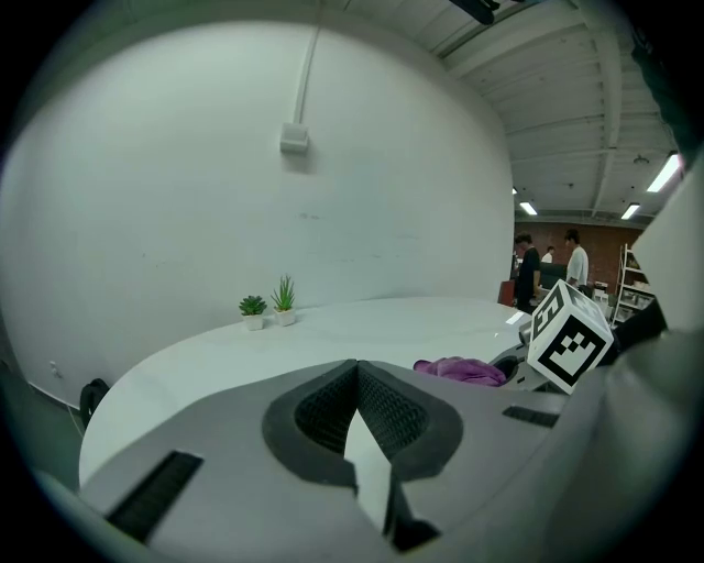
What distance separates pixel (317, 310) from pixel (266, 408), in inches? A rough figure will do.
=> 20 inches
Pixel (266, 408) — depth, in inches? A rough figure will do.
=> 2 inches
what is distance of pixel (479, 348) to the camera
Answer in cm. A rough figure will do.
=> 32 centimetres
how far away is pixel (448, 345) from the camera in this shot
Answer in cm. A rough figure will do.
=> 35 centimetres
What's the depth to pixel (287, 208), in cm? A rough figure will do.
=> 49 centimetres
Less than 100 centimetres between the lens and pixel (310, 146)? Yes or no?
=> yes
